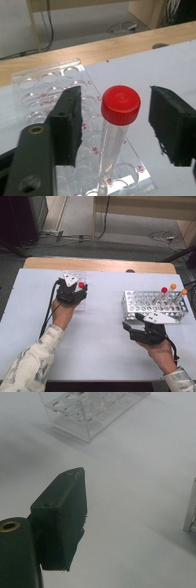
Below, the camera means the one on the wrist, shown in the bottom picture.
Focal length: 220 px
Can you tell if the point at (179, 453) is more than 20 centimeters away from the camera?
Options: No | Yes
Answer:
Yes
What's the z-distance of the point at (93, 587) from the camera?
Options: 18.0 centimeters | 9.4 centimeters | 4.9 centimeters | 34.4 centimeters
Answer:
18.0 centimeters
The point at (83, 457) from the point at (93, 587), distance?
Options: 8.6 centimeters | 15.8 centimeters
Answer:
15.8 centimeters
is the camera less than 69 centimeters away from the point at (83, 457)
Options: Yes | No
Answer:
Yes
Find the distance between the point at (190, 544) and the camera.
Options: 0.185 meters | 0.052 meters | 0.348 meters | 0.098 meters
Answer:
0.185 meters
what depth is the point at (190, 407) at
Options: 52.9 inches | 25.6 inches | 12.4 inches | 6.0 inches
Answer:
12.4 inches
